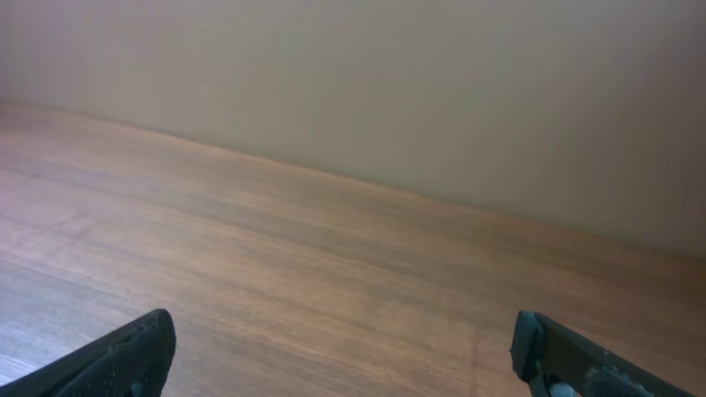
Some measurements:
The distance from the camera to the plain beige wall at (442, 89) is 566 mm.
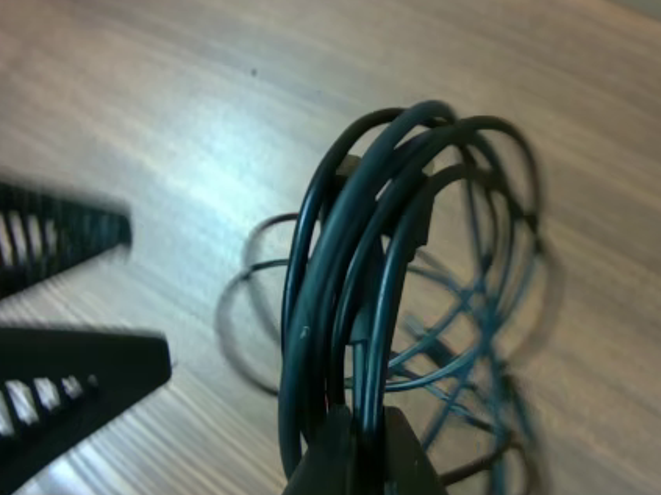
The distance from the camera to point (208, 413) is 416 mm.
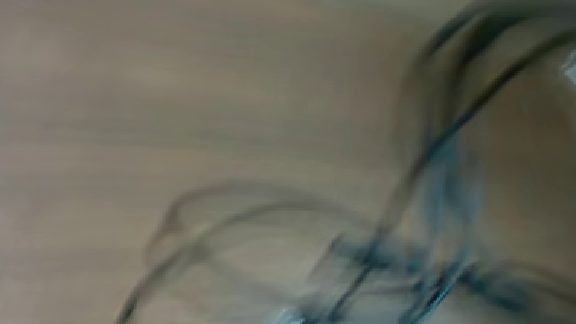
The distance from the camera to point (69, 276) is 335 mm.
